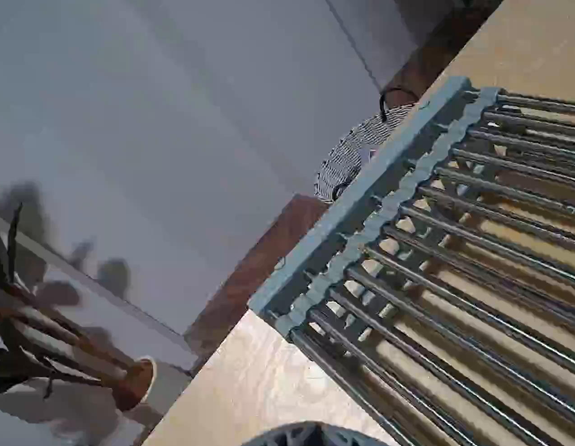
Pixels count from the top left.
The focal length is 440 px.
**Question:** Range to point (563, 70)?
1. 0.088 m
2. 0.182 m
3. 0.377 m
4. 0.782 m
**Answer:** 3.

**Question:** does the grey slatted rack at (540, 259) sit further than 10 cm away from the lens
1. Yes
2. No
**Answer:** 1.

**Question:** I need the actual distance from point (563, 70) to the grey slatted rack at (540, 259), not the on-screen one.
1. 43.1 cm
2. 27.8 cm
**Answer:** 2.

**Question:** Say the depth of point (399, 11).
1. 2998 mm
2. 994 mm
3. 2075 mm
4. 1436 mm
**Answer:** 3.

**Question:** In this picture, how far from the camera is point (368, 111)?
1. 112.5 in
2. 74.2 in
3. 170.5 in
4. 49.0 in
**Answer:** 2.

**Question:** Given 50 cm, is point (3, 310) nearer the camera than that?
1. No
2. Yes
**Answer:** 1.

